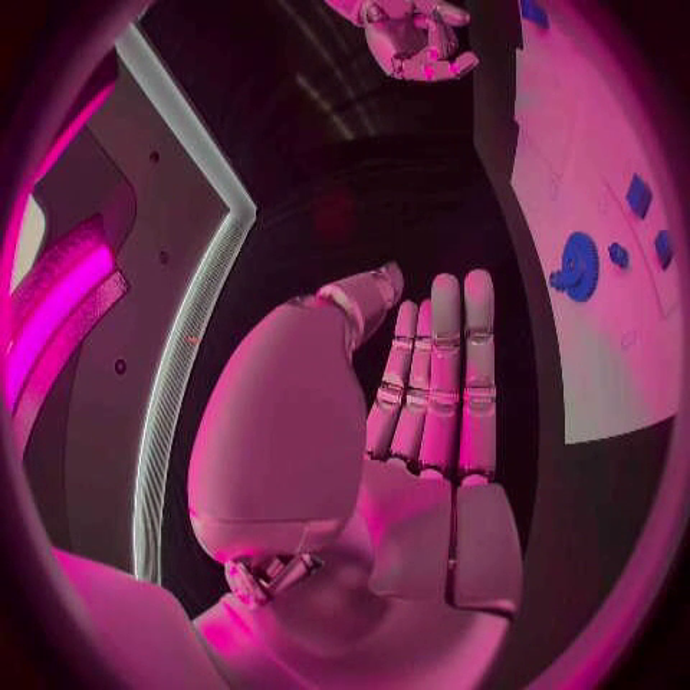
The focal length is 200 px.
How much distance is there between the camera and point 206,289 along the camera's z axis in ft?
4.397

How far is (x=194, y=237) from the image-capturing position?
126.8cm

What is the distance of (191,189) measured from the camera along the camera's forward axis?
43.59 inches

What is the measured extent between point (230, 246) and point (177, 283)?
542mm

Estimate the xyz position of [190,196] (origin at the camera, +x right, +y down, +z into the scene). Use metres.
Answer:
(-1.306, -0.983, 1.115)

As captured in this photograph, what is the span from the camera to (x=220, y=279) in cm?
141.3

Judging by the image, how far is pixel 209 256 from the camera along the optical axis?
1393mm

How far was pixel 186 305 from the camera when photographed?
48.94 inches

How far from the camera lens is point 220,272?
1420mm

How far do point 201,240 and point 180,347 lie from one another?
2.512 ft

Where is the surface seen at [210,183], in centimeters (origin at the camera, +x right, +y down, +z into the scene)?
(-123.0, -115.3, 125.3)

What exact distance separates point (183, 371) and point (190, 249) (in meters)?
0.819

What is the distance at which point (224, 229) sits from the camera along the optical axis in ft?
4.889

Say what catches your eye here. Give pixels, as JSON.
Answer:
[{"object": "gear", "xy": [580, 265]}]
